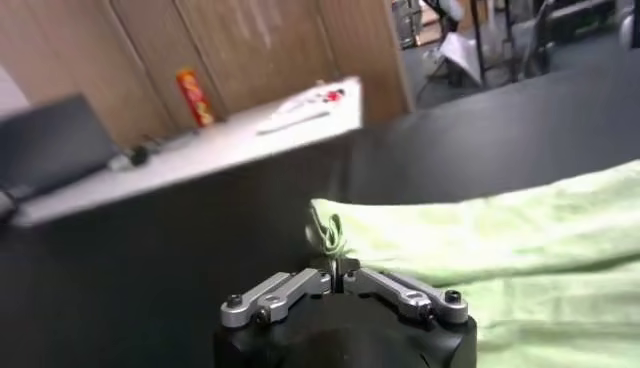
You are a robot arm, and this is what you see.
quick q: the spot at pixel (483, 71) farther from cam than the shirt seen at (499, 250)?
Yes
Between the shirt seen at (499, 250) and the spot at pixel (382, 66), what's the distance?
85.6 centimetres
distance from camera to the spot at pixel (525, 287)?
23.7 centimetres
From where this photo was taken, how far away is the spot at pixel (517, 340)?
21.5 centimetres
Between the spot at pixel (382, 66) and the spot at pixel (61, 92), which is nearer the lens?
The spot at pixel (382, 66)
